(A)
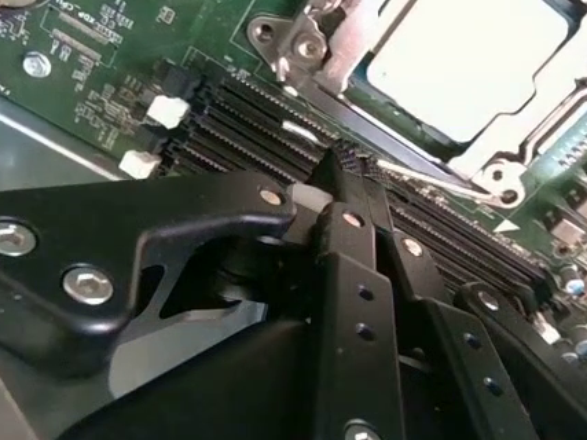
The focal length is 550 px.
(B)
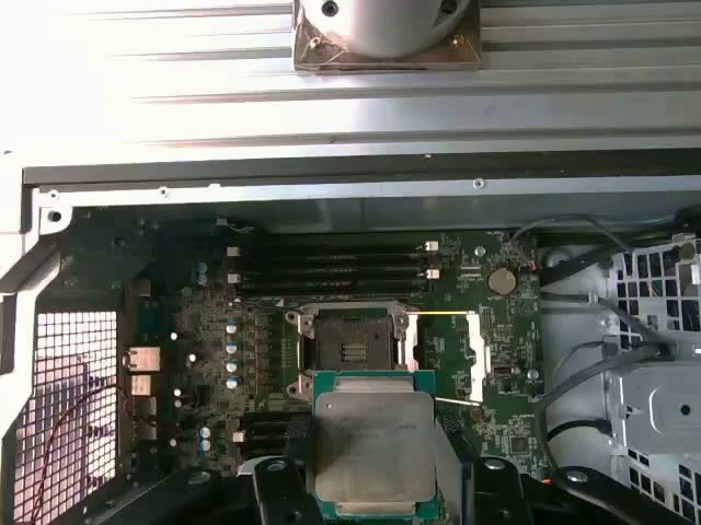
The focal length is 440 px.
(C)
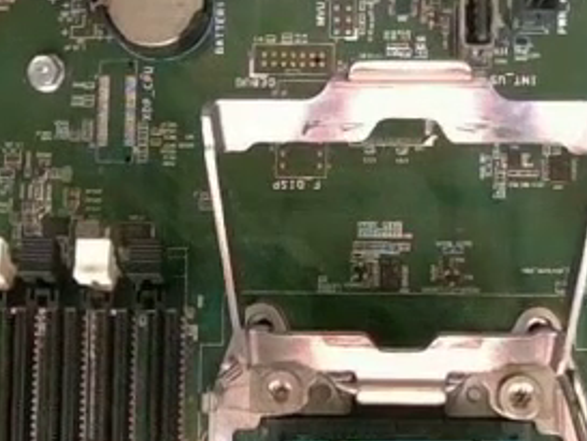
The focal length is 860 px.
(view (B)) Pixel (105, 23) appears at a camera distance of 0.380 m.
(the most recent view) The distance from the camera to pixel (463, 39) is 0.162 m.
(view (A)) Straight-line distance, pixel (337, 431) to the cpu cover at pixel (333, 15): 0.113 m.
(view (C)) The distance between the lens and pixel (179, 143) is 0.179 m.
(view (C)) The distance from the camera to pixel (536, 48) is 0.173 m.
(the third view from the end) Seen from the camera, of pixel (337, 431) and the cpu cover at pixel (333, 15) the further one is the cpu cover at pixel (333, 15).
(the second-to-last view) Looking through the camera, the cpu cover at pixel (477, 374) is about 0.326 m away.
